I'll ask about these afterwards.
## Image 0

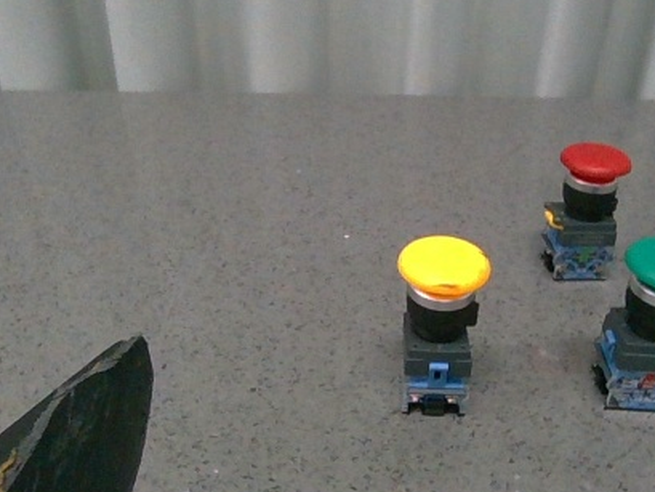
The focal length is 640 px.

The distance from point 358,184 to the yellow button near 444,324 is 239 mm.
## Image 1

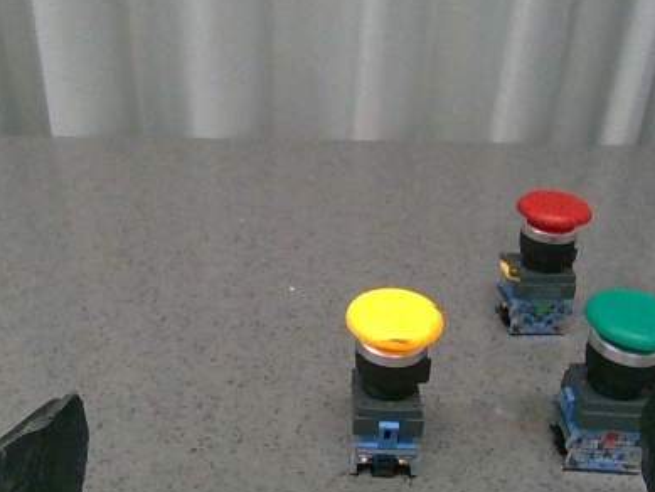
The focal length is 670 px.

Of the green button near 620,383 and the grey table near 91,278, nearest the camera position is the green button.
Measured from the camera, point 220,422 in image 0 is 296 mm away.
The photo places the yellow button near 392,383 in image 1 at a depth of 270 mm.
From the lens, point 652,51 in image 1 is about 653 mm away.
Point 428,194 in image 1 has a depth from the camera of 569 mm.
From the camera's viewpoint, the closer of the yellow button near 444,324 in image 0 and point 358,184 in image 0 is the yellow button near 444,324 in image 0.
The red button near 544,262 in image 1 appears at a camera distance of 371 mm.
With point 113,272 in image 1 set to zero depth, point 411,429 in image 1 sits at -163 mm.
